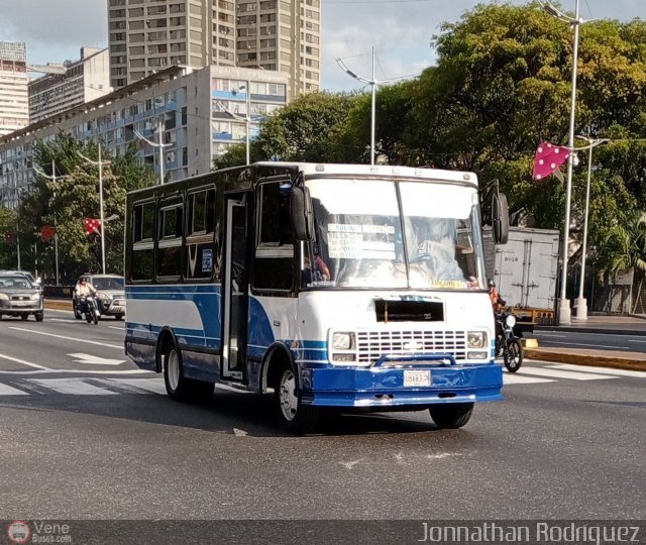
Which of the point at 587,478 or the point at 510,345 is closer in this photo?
the point at 587,478

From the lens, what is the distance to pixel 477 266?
35.5 feet

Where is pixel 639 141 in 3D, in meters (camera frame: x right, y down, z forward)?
(13.98, -5.77, 47.94)

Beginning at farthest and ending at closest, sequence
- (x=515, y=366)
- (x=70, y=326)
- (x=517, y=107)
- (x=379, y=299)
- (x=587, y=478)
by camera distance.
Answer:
(x=517, y=107), (x=70, y=326), (x=515, y=366), (x=379, y=299), (x=587, y=478)

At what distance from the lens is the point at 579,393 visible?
14594mm

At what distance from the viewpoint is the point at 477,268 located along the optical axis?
1081 centimetres

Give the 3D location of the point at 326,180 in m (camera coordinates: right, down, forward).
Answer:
(0.03, -0.89, 10.44)

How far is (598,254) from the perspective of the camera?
52062 millimetres

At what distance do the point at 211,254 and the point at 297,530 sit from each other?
6071 millimetres

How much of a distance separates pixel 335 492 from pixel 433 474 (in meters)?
1.02

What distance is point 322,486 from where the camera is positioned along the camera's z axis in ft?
25.9

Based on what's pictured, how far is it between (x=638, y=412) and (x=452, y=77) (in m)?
40.2

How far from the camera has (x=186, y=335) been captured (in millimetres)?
13070

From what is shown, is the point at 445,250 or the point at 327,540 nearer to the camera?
the point at 327,540

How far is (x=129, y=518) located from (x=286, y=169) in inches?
182

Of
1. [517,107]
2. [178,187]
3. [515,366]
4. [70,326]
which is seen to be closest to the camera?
[178,187]

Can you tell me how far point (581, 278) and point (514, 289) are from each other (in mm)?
11309

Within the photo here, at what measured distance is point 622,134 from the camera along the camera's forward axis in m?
48.4

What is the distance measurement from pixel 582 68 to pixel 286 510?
1740 inches

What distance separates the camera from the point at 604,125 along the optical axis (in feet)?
167

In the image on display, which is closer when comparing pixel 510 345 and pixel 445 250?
pixel 445 250

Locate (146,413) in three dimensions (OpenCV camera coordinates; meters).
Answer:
(-2.01, 1.61, 12.41)

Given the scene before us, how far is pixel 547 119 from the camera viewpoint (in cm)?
4791
